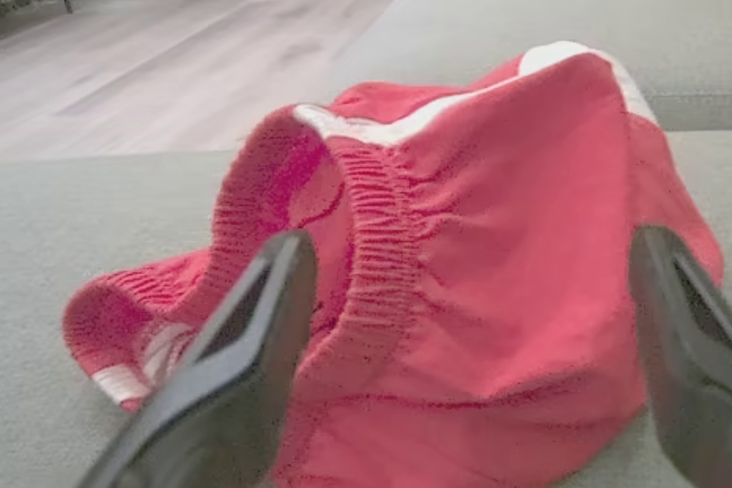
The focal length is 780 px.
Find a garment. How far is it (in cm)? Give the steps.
Position in the image: (469, 195)
Edges: (262, 123), (582, 464)
Apparent size = √((582 - 262)² + (464 - 123)²) = 468 px
Actual size ≈ 14.6 cm
Depth = focal length × actual size / apparent size = 780 × 14.6 / 468 = 24.3 cm
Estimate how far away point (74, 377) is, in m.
0.30
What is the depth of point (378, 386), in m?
0.22
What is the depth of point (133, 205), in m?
0.44
